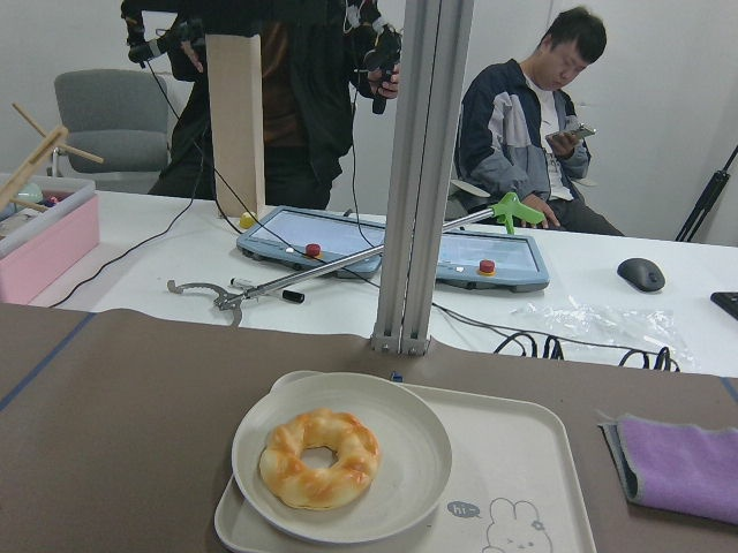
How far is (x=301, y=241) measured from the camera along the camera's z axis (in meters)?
1.100

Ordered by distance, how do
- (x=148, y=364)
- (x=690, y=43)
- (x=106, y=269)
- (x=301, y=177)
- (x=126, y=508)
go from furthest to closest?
1. (x=690, y=43)
2. (x=301, y=177)
3. (x=106, y=269)
4. (x=148, y=364)
5. (x=126, y=508)

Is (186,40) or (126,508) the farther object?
(186,40)

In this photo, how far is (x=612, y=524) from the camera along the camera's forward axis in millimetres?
463

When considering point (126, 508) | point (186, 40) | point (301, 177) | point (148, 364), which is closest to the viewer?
point (126, 508)

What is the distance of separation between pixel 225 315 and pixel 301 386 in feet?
1.267

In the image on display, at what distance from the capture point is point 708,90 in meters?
2.287

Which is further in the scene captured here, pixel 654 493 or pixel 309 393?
pixel 309 393

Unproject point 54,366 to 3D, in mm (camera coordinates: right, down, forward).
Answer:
(-349, 97, 594)

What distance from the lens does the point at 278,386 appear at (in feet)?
1.890

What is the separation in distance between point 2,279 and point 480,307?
775mm

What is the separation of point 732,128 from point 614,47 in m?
0.653

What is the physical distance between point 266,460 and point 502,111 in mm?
1789

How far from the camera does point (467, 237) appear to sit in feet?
3.874

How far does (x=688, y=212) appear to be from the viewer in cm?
252.6

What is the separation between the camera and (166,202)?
4.323 ft

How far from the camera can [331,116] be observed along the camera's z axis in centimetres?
154.6

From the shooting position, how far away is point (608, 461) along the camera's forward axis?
20.83 inches

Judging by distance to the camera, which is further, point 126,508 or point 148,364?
point 148,364

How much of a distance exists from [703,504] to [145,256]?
38.43 inches

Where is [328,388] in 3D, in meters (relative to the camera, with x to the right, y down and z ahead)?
(-0.043, 0.115, 0.562)

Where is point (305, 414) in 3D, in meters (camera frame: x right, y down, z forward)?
(-0.062, 0.128, 0.511)

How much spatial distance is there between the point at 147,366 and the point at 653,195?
2.519 meters
